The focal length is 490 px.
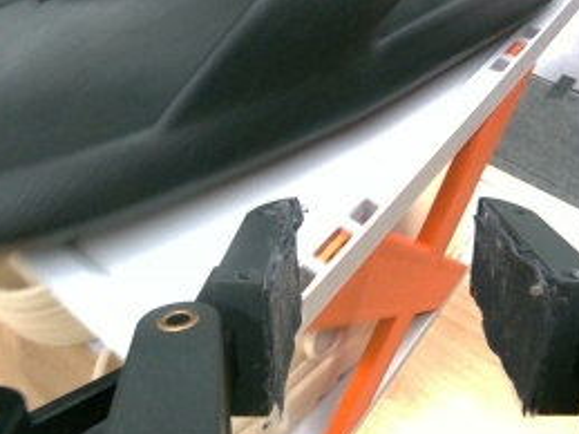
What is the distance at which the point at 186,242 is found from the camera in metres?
0.131

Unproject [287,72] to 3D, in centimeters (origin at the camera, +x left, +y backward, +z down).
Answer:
(0.0, -13.5, -4.0)

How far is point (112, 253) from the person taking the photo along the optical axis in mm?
131

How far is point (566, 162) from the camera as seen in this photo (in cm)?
120.6

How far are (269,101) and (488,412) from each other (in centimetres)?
21.0

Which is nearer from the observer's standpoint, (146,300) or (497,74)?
(146,300)

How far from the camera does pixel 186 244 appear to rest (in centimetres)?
13.0

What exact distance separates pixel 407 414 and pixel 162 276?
190mm

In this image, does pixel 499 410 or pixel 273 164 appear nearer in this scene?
pixel 273 164

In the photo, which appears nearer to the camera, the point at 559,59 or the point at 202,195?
the point at 202,195

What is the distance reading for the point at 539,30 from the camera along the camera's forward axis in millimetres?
173

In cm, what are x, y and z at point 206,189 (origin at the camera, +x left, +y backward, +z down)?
(2.3, -14.1, -0.8)

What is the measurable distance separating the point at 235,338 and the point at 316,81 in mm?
89

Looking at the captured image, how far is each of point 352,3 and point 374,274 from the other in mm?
81

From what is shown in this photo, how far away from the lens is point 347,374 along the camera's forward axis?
262 millimetres

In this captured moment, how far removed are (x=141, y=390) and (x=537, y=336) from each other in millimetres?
57

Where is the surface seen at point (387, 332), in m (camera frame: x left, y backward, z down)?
(-0.042, -0.204, 0.049)

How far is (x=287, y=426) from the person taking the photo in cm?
23.3

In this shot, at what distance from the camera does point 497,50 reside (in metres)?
0.169

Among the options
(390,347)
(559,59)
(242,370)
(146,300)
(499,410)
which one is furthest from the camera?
(559,59)

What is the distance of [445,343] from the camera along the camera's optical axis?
0.277 m

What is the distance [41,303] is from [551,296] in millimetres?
252

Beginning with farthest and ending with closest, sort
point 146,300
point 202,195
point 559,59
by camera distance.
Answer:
1. point 559,59
2. point 202,195
3. point 146,300
